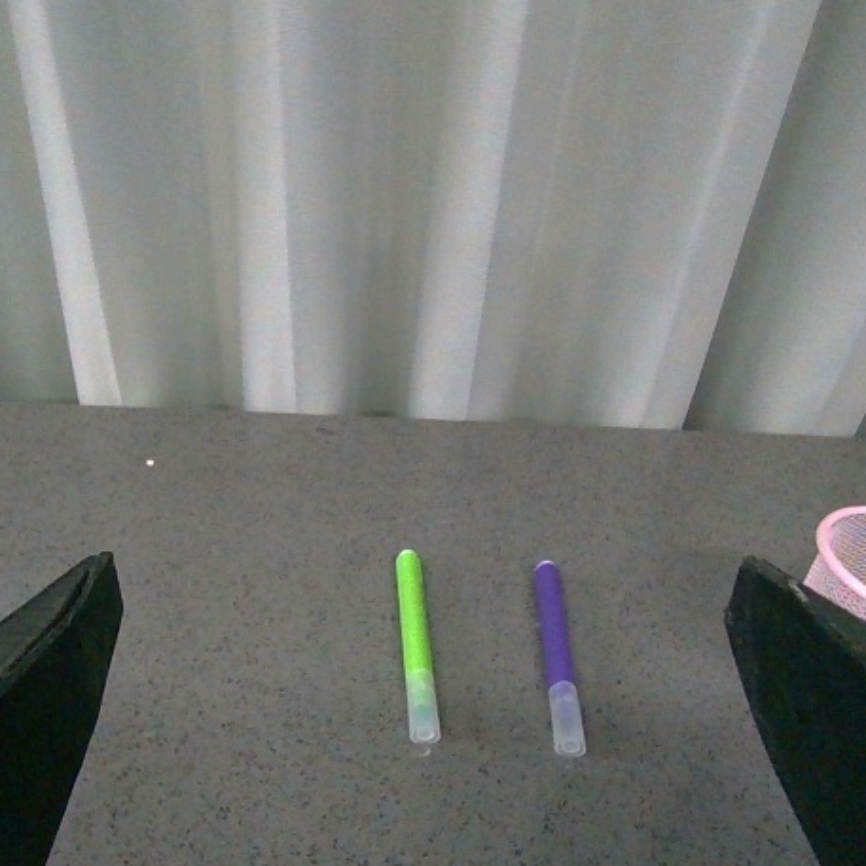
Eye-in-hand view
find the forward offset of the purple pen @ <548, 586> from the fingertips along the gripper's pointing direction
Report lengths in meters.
0.28 meters.
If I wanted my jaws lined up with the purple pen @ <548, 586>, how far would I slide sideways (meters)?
Right 0.12 meters.
